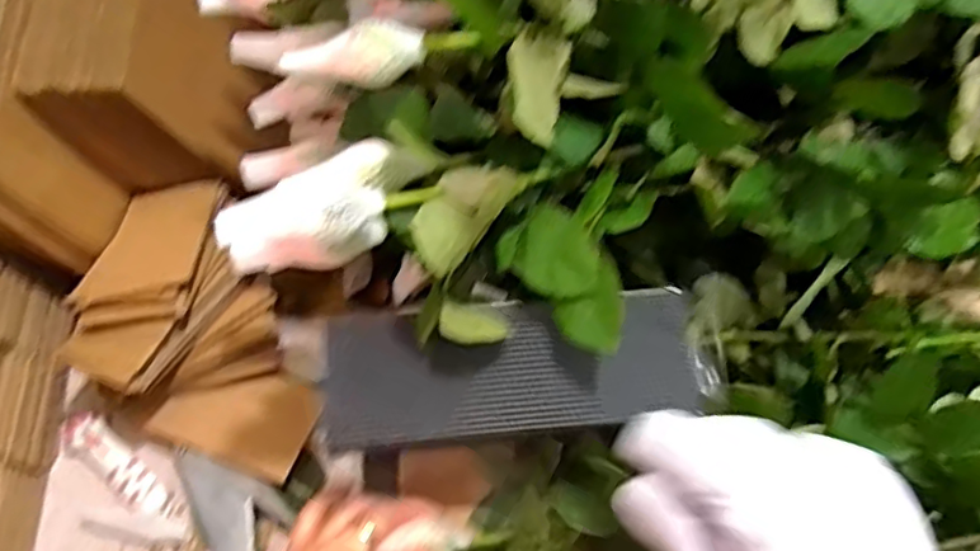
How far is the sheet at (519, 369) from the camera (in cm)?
41.1
